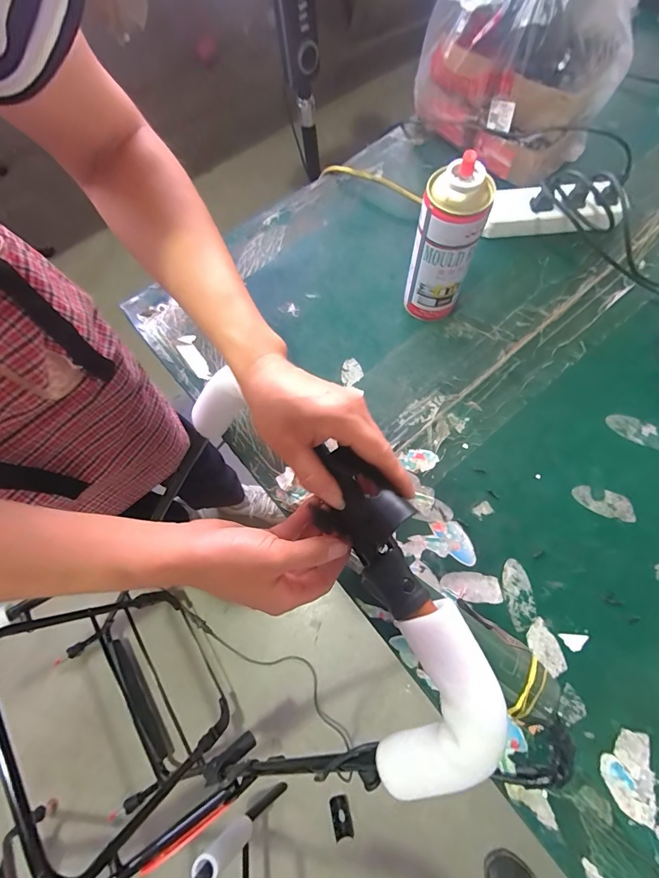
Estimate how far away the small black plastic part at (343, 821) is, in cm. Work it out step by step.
Edge pixels: (337, 795), (345, 839)
Physical size ≈ 9.9 cm
Apparent size = √((345 − 337)² + (839 − 795)²) = 45 px
Focal length ≈ 390 px
Distance = focal length × physical size ÷ apparent size = 390 × 9.9 ÷ 45 = 85.8 cm
